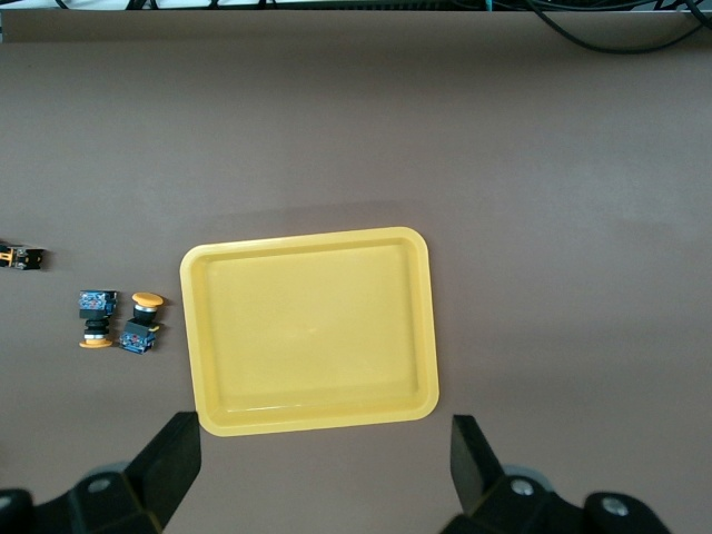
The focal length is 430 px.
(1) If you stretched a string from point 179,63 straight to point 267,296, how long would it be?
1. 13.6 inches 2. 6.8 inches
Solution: 1
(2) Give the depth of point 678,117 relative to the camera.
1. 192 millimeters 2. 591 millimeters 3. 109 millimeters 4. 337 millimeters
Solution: 2
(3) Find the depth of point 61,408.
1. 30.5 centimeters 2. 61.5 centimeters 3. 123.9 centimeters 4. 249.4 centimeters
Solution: 2
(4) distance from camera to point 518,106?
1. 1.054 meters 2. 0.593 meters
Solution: 2
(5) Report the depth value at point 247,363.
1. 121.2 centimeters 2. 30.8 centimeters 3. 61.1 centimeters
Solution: 3
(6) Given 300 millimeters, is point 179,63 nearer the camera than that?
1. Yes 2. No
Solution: 2
